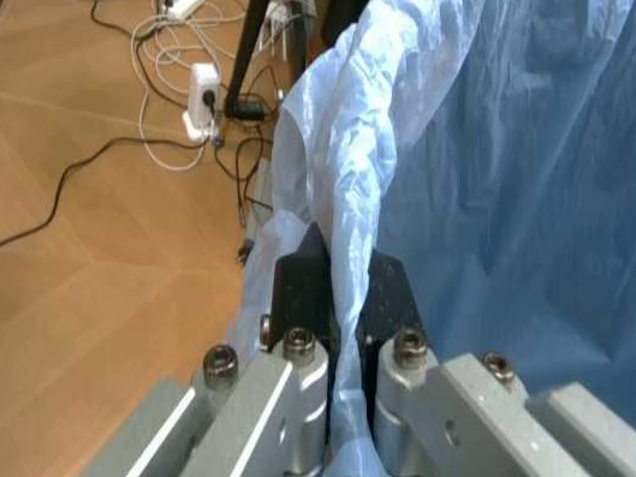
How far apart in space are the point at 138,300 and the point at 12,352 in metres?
0.24

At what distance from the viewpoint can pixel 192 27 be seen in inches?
57.91

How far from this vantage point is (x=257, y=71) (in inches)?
57.56

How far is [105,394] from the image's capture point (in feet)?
2.49

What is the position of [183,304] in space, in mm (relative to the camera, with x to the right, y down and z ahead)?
(-321, 118, 912)

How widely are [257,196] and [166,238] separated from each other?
26.3cm

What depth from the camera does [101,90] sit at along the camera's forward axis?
1.15m

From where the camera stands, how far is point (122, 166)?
104.4 cm

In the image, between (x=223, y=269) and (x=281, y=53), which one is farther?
(x=281, y=53)

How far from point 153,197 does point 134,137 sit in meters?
0.18

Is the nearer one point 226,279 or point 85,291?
point 85,291

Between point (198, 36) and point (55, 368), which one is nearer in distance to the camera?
point (55, 368)

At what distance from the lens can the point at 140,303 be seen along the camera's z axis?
2.873ft

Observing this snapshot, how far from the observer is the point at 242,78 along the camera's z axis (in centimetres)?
106.3

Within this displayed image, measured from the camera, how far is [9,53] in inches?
43.16

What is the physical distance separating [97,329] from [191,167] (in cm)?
45.1

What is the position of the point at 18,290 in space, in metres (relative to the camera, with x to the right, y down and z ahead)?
(-0.637, 0.082, 0.794)
